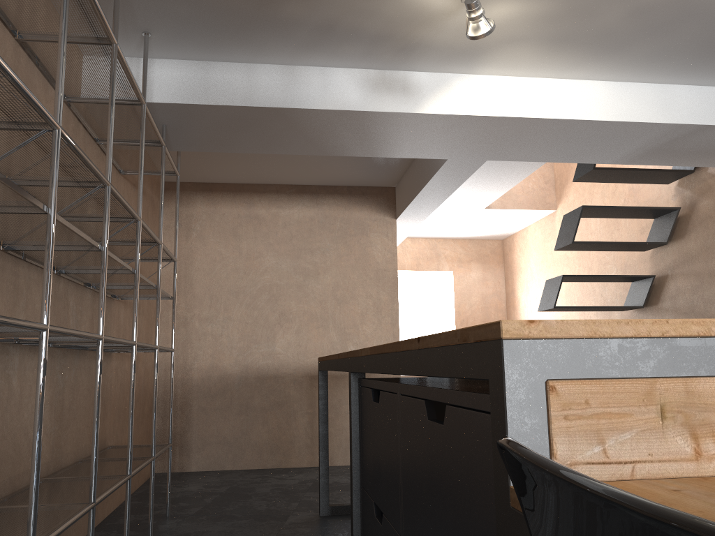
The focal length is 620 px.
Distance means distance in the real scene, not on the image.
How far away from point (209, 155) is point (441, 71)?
2266 mm

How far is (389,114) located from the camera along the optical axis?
11.2ft

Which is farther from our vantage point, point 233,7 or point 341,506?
point 341,506

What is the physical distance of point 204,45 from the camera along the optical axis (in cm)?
313

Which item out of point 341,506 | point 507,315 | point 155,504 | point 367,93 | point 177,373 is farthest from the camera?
point 507,315

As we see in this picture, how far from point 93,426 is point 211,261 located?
3520mm

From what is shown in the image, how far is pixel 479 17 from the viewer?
2.57 meters

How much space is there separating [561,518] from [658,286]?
17.6 feet

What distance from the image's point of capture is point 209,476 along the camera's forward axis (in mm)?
5062

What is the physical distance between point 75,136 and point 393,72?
1.70 meters

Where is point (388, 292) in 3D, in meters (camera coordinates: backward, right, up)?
(-5.79, 0.29, -0.24)

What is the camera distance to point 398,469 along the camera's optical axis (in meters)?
1.55

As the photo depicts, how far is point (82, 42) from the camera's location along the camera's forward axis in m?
2.39

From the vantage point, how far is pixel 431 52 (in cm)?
325

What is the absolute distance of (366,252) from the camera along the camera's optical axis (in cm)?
583

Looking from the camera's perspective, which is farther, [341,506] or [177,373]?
[177,373]

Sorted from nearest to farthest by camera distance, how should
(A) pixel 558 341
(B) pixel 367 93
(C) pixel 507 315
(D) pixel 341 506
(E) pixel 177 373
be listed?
(A) pixel 558 341, (B) pixel 367 93, (D) pixel 341 506, (E) pixel 177 373, (C) pixel 507 315

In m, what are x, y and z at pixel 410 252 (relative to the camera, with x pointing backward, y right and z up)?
(-8.33, 0.71, 0.19)

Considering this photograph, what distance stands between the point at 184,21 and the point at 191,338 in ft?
10.5

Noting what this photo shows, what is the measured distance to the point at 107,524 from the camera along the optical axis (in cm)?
354

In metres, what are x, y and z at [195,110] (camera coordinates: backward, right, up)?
(-3.33, -0.87, 0.84)

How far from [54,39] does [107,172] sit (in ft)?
1.85

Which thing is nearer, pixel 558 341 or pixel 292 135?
pixel 558 341
